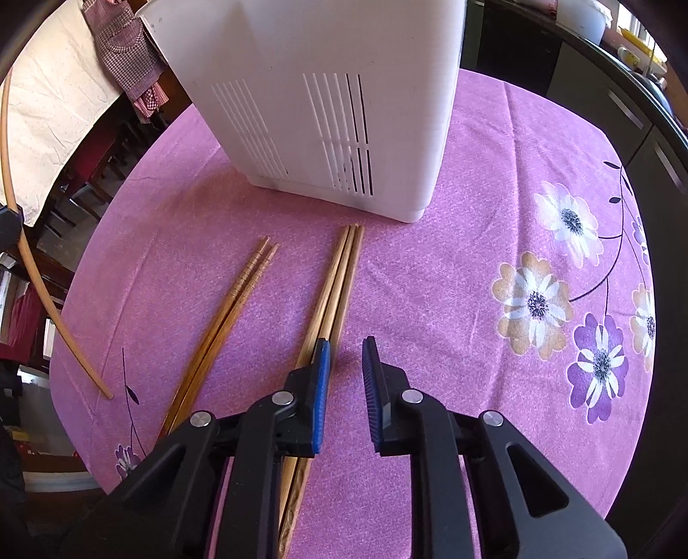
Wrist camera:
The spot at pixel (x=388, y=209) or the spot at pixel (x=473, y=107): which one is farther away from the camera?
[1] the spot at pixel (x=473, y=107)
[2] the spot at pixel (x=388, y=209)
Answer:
1
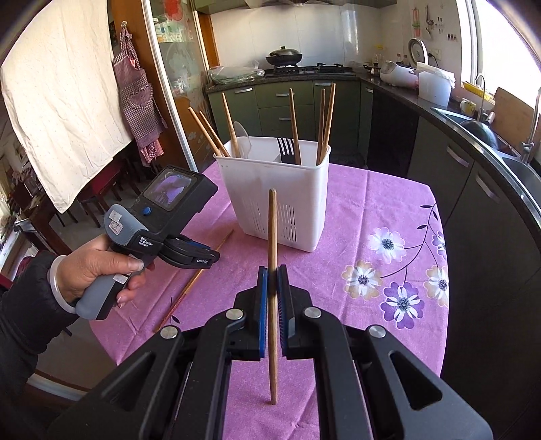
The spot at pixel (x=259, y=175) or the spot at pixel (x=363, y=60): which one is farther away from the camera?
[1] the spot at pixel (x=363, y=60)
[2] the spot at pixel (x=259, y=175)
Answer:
1
